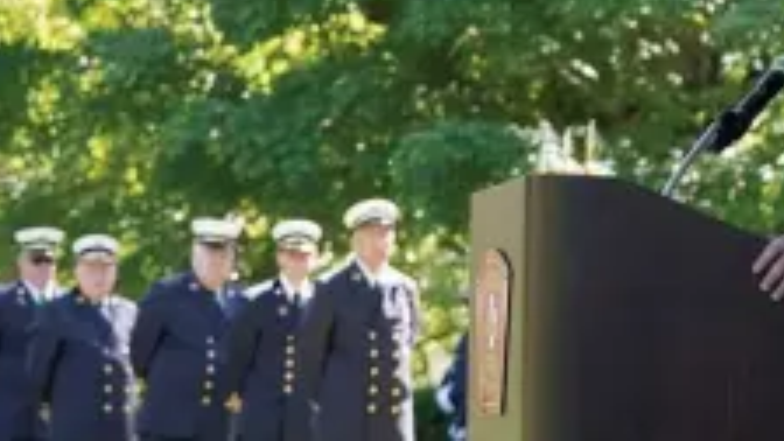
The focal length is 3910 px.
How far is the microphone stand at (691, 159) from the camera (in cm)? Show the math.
Edge pixels: (725, 127), (660, 192)
Actual size ≈ 16.5 cm
Size in the image = √((725 - 660)² + (192 - 127)²) = 92 px
Distance from the camera = focal length × actual size / size in the image = 3910 × 16.5 / 92 = 701.2 cm
